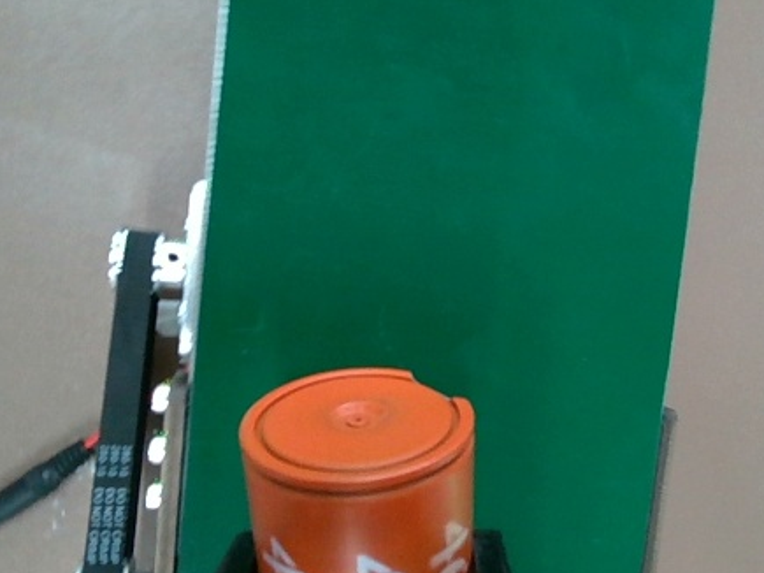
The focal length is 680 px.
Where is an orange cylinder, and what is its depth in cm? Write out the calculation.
Pixel: (359, 456)
Endpoints: (257, 546), (471, 546)
Apparent size = 471 - 257 = 214 px
Real size ≈ 4.2 cm
Distance from the camera = focal length * real size / apparent size = 680 * 4.2 / 214 = 13.3 cm
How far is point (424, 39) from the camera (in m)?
0.19
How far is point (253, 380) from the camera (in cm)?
19.0
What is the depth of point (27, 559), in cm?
24.3
